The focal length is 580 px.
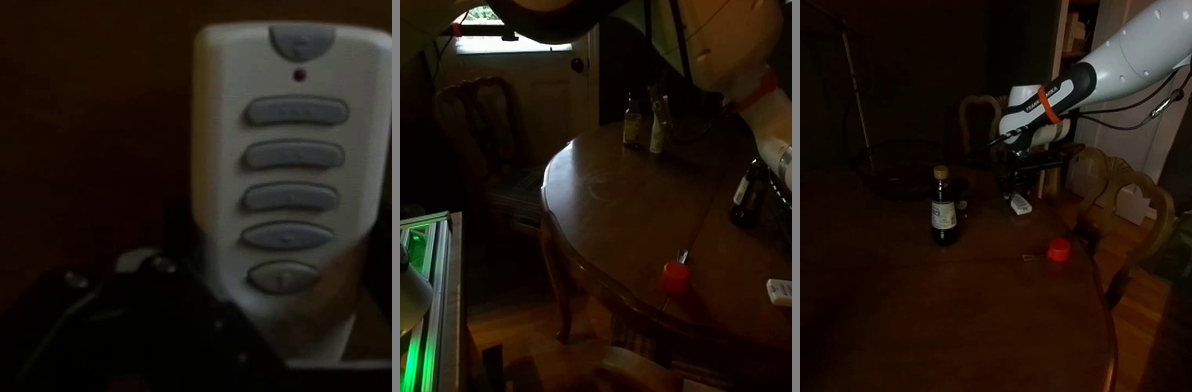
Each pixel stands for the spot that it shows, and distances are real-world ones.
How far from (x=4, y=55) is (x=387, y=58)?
0.341 ft

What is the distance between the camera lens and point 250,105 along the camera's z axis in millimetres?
136

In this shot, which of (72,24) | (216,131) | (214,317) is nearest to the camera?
(214,317)

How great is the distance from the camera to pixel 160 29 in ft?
0.537

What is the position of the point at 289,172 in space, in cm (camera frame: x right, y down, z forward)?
(2.3, -0.6, 14.4)

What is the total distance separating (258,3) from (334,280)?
0.080 metres

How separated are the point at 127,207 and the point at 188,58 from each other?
0.166 feet

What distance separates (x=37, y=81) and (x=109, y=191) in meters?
0.040

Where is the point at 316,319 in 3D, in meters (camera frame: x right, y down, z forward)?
(0.032, 0.033, 0.159)

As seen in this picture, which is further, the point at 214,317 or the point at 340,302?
the point at 340,302

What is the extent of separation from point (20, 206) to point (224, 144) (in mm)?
76

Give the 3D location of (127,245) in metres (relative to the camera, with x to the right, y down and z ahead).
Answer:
(-0.023, 0.016, 0.188)

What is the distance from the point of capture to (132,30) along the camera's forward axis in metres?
0.163

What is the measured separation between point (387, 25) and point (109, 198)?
3.86 inches

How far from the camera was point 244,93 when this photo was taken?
0.449 ft

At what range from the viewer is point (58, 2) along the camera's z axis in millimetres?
159

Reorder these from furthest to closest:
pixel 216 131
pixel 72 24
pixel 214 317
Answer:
pixel 72 24, pixel 216 131, pixel 214 317

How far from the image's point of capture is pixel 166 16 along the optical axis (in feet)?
0.534

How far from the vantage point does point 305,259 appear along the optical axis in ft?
0.498

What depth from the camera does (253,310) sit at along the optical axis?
6.15 inches

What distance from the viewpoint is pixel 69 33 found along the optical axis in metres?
0.162

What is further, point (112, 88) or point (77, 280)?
point (112, 88)

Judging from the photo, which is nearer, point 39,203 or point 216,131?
point 216,131
